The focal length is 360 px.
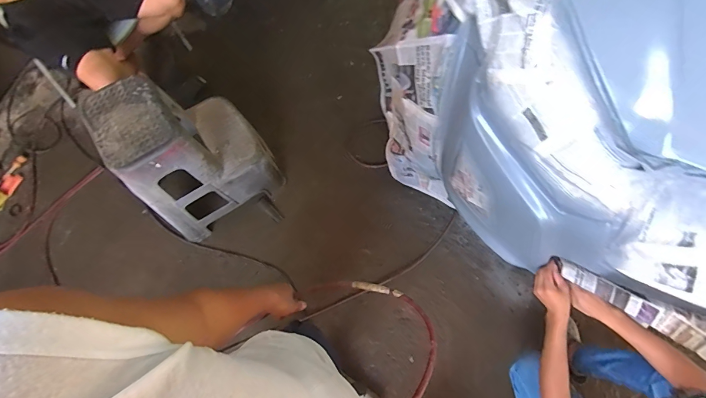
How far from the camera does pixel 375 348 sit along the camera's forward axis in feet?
4.606

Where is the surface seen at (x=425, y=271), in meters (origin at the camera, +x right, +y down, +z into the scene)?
(0.312, 0.314, 1.546)

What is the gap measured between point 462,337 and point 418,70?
1089mm

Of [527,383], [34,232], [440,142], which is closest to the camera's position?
[440,142]

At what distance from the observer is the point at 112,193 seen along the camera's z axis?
166.2 cm

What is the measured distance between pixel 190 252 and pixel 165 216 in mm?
307

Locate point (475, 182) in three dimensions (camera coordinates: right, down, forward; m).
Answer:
(0.329, -0.045, 0.959)

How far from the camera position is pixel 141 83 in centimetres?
113.0

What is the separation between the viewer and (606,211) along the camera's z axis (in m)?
0.718

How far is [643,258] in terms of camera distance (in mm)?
770

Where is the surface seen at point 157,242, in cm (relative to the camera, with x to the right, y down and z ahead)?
(-86.5, 19.1, 158.0)

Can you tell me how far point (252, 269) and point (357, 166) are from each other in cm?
68.7

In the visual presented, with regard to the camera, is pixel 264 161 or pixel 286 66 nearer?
pixel 264 161

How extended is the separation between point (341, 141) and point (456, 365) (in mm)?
1124

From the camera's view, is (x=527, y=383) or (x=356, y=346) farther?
(x=356, y=346)

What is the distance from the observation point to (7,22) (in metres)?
1.285

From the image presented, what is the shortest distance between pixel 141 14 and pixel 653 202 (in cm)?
178.6

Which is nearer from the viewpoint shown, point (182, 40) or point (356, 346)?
point (356, 346)

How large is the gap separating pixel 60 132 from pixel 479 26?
192.2cm

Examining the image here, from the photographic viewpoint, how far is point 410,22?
40.94 inches

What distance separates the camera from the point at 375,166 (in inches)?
69.35

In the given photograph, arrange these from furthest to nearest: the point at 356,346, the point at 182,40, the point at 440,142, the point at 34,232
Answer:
the point at 182,40 > the point at 34,232 > the point at 356,346 > the point at 440,142

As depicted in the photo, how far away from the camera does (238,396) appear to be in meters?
0.255
